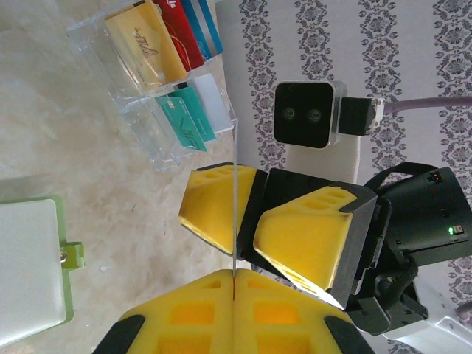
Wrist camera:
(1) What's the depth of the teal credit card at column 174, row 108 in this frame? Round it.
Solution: 15 inches
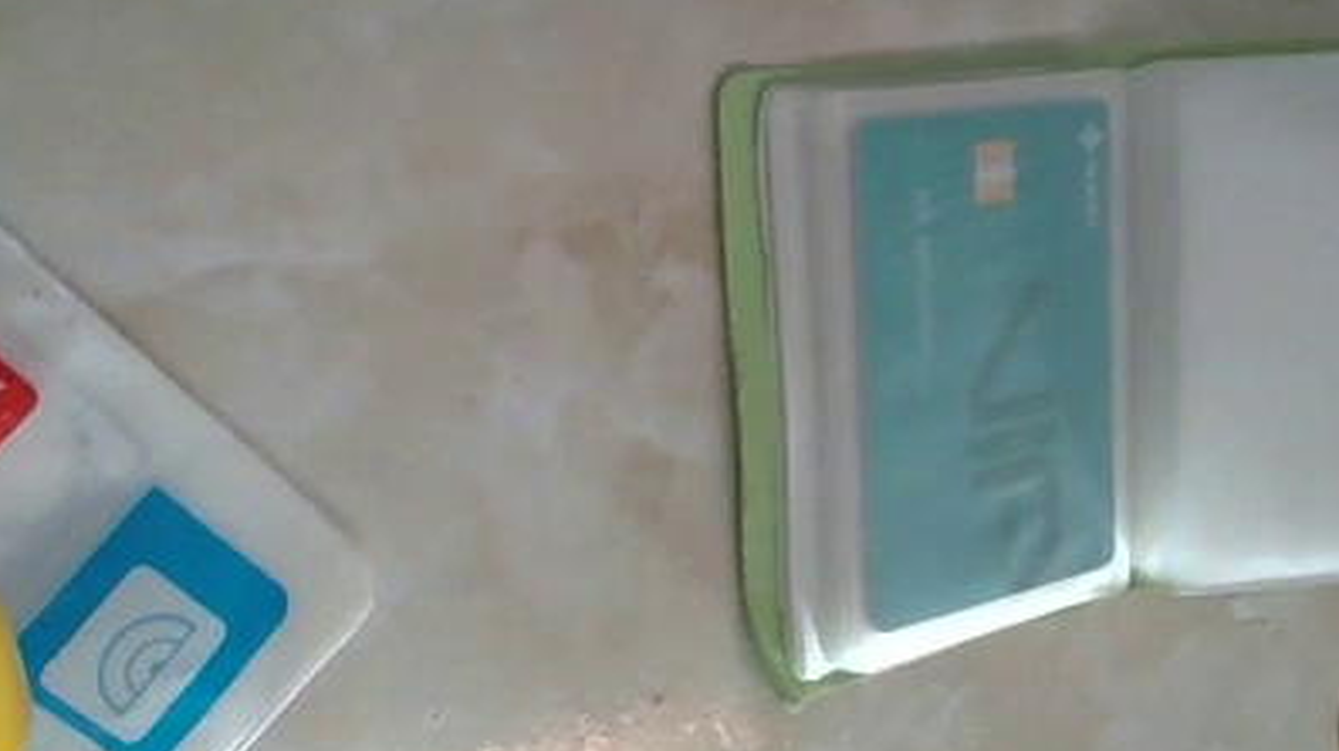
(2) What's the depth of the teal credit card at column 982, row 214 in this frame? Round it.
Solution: 9 inches
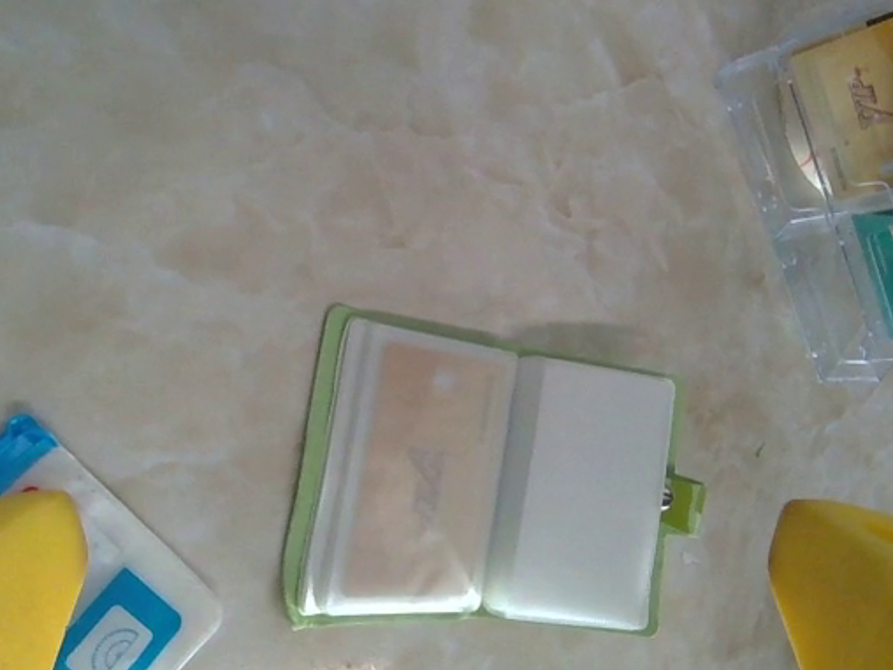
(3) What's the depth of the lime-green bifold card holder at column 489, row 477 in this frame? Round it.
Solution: 10 inches
